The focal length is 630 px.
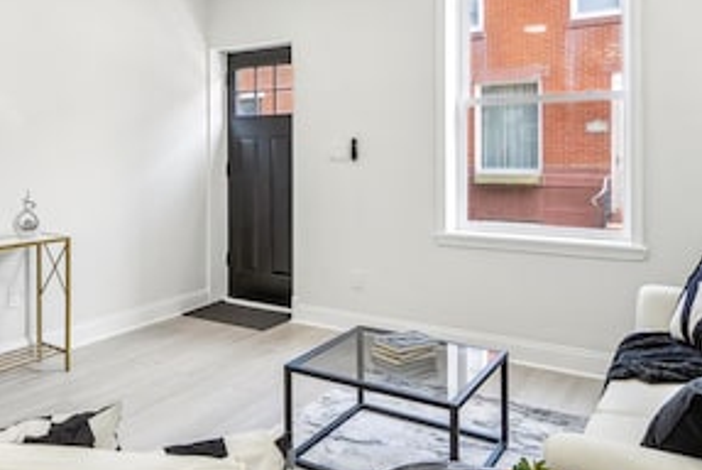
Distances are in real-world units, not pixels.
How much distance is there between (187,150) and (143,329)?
1.42 m

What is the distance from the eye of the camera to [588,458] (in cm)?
159

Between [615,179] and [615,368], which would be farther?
[615,179]

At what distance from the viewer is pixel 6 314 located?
354cm

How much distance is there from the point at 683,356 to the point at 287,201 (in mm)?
2952

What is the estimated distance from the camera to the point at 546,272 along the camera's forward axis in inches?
158

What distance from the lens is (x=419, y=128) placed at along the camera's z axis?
4245 millimetres

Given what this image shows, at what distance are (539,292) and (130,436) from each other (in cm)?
245

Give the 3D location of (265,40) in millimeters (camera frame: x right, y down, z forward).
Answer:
(-680, -1503, 4686)

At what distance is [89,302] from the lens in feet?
13.4

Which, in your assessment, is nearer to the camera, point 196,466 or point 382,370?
point 196,466

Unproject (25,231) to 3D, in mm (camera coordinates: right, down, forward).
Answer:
(-1951, -18, 3500)

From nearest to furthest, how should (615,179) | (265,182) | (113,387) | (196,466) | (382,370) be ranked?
(196,466) < (382,370) < (113,387) < (615,179) < (265,182)

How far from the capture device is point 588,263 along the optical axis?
391cm

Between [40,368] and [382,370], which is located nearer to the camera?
[382,370]

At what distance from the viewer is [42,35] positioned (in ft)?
11.7

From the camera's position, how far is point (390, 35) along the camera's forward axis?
167 inches

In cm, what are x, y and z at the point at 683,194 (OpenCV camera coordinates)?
(166, -24, 367)

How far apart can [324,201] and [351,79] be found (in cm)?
90

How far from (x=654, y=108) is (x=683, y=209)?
54 centimetres

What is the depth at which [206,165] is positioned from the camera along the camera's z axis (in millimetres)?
5073

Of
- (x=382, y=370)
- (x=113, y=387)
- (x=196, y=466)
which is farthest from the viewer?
(x=113, y=387)

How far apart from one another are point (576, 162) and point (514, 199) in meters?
0.41
